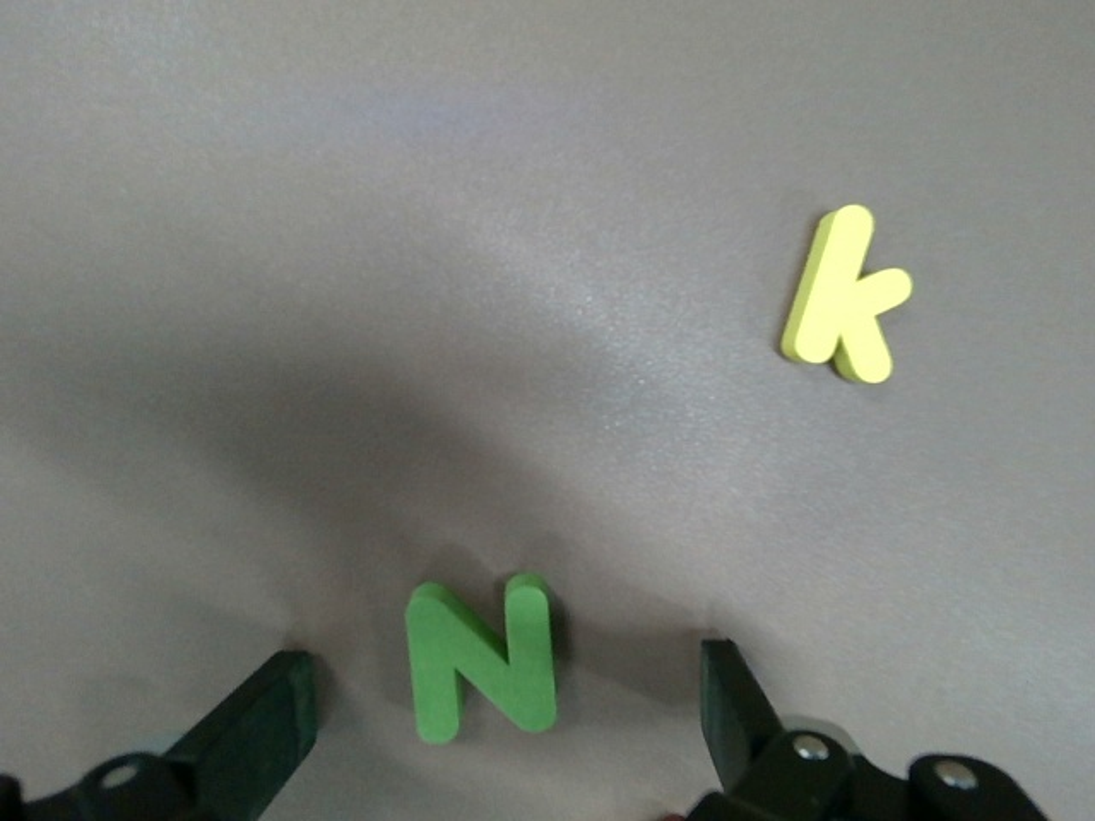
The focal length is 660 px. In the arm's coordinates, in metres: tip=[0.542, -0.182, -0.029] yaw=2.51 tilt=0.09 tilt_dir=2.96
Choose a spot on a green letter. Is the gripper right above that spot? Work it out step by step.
Green letter: pixel (454, 649)
Spot straight below the gripper: (507, 654)
Offset right in the picture ~ -0.011 m
Offset up in the picture ~ 0.014 m
Picture right, in the arm's axes = (cos(yaw), sin(yaw)) = (cos(2.51), sin(2.51)) = (-0.807, 0.590)
Picture up, in the arm's axes = (-sin(yaw), cos(yaw)) = (-0.590, -0.807)
Move = offset right * picture right + offset up * picture up = -0.011 * (-0.807, 0.590) + 0.014 * (-0.590, -0.807) = (0.001, -0.018) m
Goal = tip + move = (0.542, -0.182) + (0.001, -0.018) = (0.543, -0.200) m
Length of the move = sqrt(0.001**2 + (-0.018)**2) = 0.018 m
Lined up (within 0.02 m)? 0.018 < 0.02, so yes
